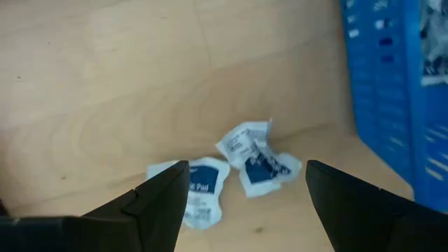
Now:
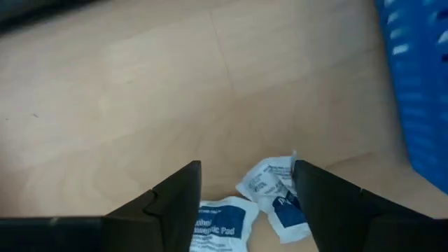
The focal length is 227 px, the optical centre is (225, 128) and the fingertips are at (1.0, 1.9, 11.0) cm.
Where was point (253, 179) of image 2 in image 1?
[231, 139]
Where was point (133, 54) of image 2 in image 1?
[115, 23]
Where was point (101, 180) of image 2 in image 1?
[86, 140]
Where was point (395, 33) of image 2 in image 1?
[351, 18]
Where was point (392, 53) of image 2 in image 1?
[348, 35]
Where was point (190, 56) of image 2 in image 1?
[171, 30]
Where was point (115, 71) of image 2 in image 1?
[98, 39]
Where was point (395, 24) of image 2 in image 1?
[349, 9]
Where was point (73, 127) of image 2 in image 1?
[58, 90]
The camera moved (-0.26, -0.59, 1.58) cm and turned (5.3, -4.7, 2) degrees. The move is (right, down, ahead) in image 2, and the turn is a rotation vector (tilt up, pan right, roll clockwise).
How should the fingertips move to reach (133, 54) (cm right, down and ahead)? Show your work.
Same point in image 1: (115, 23)
Lens distortion: small
With the camera's turn undone = (115, 23) rotated by (-5.3, 4.7, -2) degrees = (138, 54)
Shift in x = 138 - 133 = 5 px, too small to triangulate
Estimated depth: about 11.5 cm
Right of the camera = (x - centre x) * depth / focal length = (133 - 225) * 11.5 / 227 = -4.7 cm
Down from the camera = (y - centre y) * depth / focal length = (54 - 128) * 11.5 / 227 = -3.7 cm
From the fingertips = (right, down, depth) - fingertips = (-4.7, -3.7, 11.5) - (1.0, 1.9, 11.0) = (-5.7, -5.6, 0.5) cm
Between the fingers? no
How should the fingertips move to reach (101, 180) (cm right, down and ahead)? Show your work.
Same point in image 1: (86, 140)
Lens distortion: small
With the camera's turn undone = (86, 140) rotated by (-5.3, 4.7, -2) degrees = (110, 165)
Shift in y = 165 - 180 = -15 px
Pixels from centre = 165 - 128 = 37 px
Depth = (focal length * move down - pixels from centre * move ahead) / shift = (227 * (-0.59) - 37 * 1.58) / (-15) = (-133.93 - 58.46) / (-15) = -192.39 / (-15) = 12.8 cm
Right of the camera = (x - centre x) * depth / focal length = (101 - 225) * 12.8 / 227 = -7.0 cm
Down from the camera = (y - centre y) * depth / focal length = (180 - 128) * 12.8 / 227 = 2.9 cm
From the fingertips = (right, down, depth) - fingertips = (-7.0, 2.9, 12.8) - (1.0, 1.9, 11.0) = (-8.0, 1.0, 1.8) cm
Between the fingers? no
